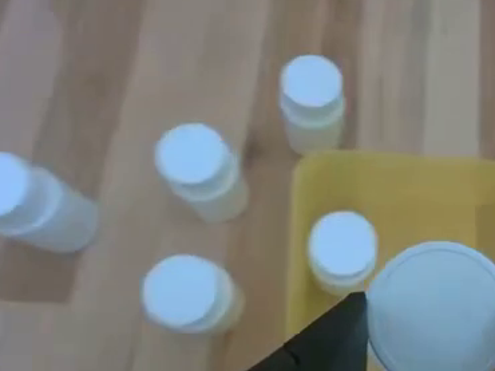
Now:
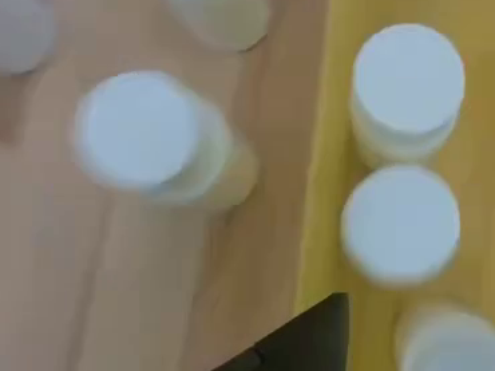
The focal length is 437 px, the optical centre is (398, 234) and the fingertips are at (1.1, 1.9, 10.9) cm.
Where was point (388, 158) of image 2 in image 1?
[338, 289]
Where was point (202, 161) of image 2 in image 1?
[217, 304]
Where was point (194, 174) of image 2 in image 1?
[213, 313]
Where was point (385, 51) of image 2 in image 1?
[330, 230]
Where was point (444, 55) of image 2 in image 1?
[363, 230]
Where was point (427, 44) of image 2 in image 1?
[353, 224]
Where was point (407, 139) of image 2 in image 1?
[347, 277]
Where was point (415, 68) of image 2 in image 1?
[347, 239]
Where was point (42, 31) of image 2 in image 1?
[92, 221]
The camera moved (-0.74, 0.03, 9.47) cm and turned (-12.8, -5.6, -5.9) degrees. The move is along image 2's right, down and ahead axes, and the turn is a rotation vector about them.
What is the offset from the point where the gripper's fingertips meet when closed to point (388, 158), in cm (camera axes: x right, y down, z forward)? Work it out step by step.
Match in image 1: (338, 289)
Lens distortion: small
Corrected for the turn = (338, 289) rotated by (12.8, 5.6, 5.9) degrees = (381, 187)
Disparity in y = 187 - 158 = 29 px
Pixels from centre = 187 - 234 = -47 px
Depth = (focal length * move down - pixels from centre * move ahead) / disparity = (437 * 0.03 - (-47) * 9.47) / 29 = (13.11 - (-445.09)) / 29 = 458.2 / 29 = 15.8 cm
Right of the camera = (x - centre x) * depth / focal length = (388 - 398) * 15.8 / 437 = -0.4 cm
Down from the camera = (y - centre y) * depth / focal length = (158 - 234) * 15.8 / 437 = -2.7 cm
Offset = (right, down, depth) - fingertips = (-0.4, -2.7, 15.8) - (1.1, 1.9, 10.9) = (-1.5, -4.6, 4.9) cm
Between the fingers? no
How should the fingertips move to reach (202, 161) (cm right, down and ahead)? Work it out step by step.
Match in image 1: (217, 304)
Lens distortion: small
Corrected for the turn = (217, 304) rotated by (12.8, 5.6, 5.9) degrees = (265, 189)
Disparity in x = 265 - 202 = 63 px
Pixels from centre = 265 - 398 = -133 px
Depth = (focal length * move right - pixels from centre * move ahead) / disparity = (437 * (-0.74) - (-133) * 9.47) / 63 = (-323.38 - (-1259.51)) / 63 = 936.13 / 63 = 14.9 cm
Right of the camera = (x - centre x) * depth / focal length = (202 - 398) * 14.9 / 437 = -6.7 cm
Down from the camera = (y - centre y) * depth / focal length = (161 - 234) * 14.9 / 437 = -2.5 cm
Offset = (right, down, depth) - fingertips = (-6.7, -2.5, 14.9) - (1.1, 1.9, 10.9) = (-7.8, -4.4, 4.0) cm
Between the fingers? no
